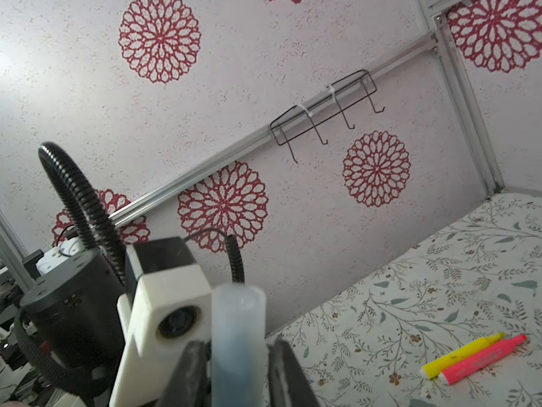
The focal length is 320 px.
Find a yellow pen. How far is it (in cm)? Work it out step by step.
Position in the image: (463, 353)
Opposite edges: (422, 374), (504, 333)
Span in pixels = √((504 − 422)² + (374 − 333)²) = 92 px
Physical span ≈ 12.2 cm
Depth = focal length × physical span / span in pixels = 320 × 12.2 / 92 = 42.4 cm
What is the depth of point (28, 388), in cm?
103.2
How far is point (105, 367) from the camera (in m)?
0.214
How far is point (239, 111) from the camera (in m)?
0.699
